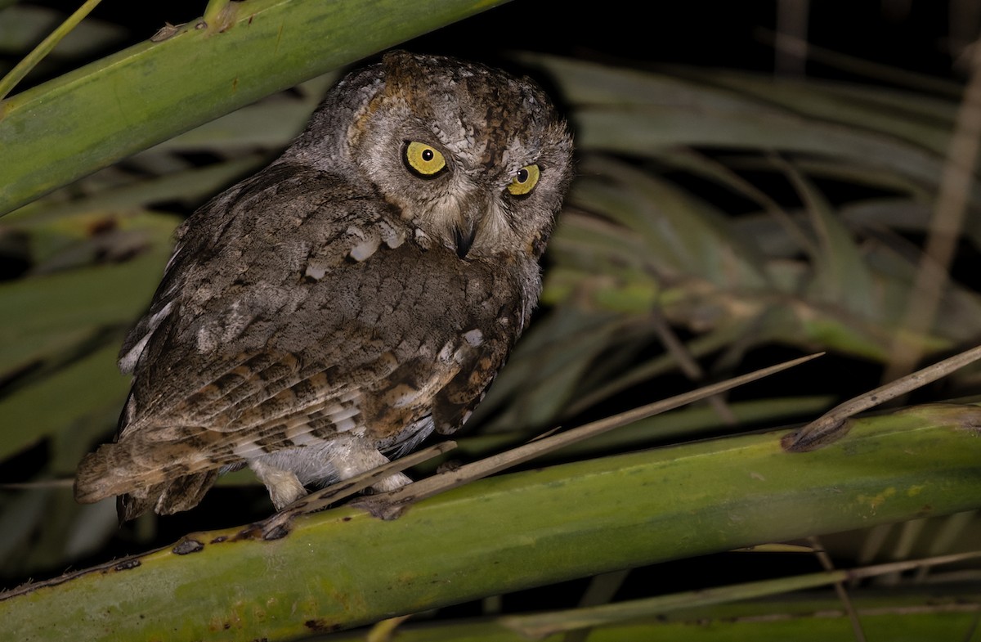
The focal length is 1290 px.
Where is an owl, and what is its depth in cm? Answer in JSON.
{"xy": [342, 292], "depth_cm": 37.0}
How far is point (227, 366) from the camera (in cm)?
35.4
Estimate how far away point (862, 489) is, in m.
0.29
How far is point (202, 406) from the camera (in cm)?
34.8
